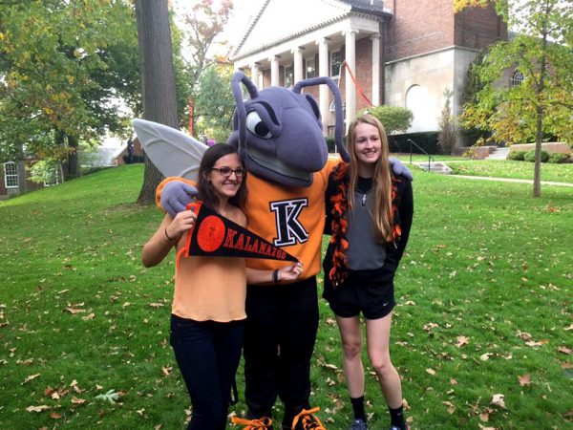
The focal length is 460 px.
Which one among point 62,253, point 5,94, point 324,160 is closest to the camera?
point 324,160

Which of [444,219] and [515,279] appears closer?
[515,279]

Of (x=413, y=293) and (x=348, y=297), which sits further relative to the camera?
(x=413, y=293)

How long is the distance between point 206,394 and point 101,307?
3927mm

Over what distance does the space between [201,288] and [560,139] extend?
12312 millimetres

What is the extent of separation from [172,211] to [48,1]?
12.7 meters

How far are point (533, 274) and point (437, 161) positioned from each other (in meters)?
14.9

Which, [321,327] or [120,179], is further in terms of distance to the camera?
[120,179]

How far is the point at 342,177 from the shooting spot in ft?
9.70

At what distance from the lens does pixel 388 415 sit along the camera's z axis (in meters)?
3.61

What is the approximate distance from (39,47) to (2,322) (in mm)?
7131

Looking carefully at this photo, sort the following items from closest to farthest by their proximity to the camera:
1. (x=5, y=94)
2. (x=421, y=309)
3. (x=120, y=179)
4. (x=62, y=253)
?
(x=421, y=309), (x=62, y=253), (x=5, y=94), (x=120, y=179)

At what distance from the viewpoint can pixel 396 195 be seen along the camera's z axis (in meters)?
2.93

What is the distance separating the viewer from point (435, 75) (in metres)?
27.7

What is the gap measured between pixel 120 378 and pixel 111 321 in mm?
1333

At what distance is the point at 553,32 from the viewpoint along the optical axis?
11086mm

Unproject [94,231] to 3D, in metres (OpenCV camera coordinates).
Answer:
(-4.40, 0.38, 10.61)

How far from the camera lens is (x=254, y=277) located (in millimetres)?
2682

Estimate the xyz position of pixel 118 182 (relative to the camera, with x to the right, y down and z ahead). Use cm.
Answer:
(-723, -142, 2003)

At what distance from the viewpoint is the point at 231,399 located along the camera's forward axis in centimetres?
289

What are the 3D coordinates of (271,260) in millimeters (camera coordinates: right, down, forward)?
(-87, 266, 2721)

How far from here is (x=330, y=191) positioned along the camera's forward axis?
2984 millimetres

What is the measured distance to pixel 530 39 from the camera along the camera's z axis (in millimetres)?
11078
